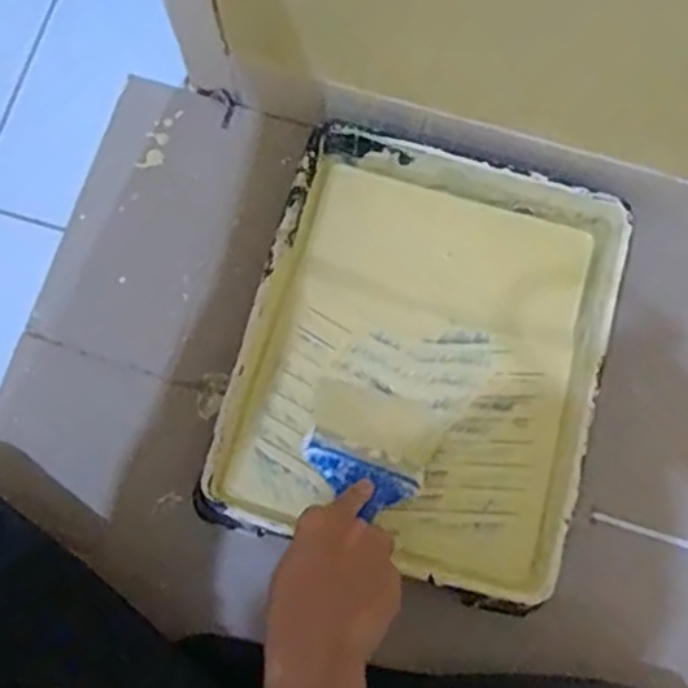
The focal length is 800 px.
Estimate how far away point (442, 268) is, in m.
0.64
